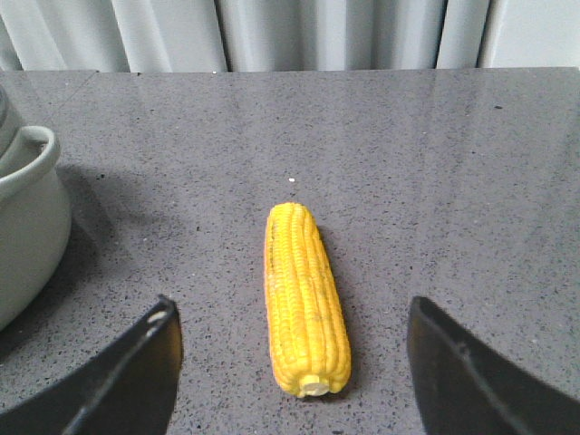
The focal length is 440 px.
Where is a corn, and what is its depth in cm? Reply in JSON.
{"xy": [309, 340], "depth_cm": 26.3}
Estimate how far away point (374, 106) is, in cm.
55.5
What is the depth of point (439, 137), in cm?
49.7
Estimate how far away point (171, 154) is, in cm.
50.6
